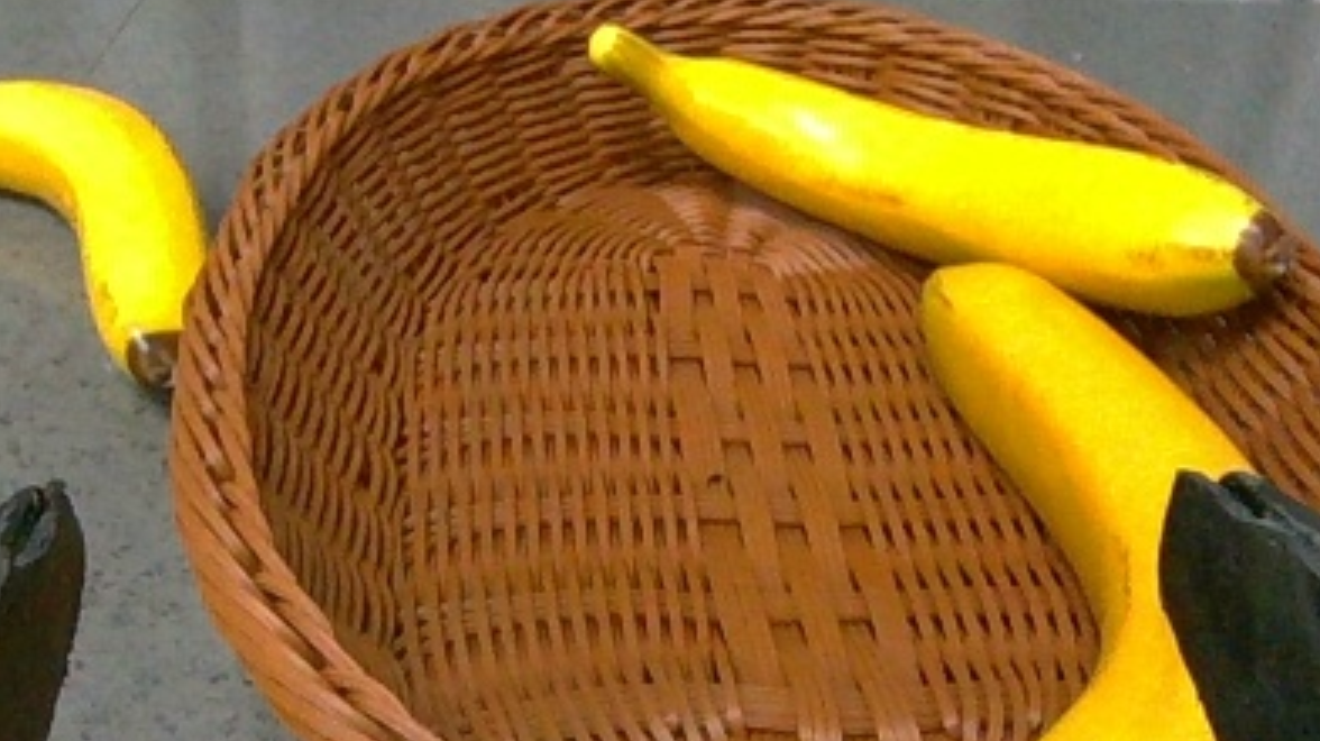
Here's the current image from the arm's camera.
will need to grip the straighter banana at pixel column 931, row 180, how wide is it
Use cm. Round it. I'd put it at 4 centimetres.
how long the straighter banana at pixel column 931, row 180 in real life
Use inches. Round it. 7 inches end to end.
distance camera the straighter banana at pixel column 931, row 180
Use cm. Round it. Close to 37 centimetres.
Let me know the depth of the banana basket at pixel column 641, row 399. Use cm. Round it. Somewhere near 35 centimetres.
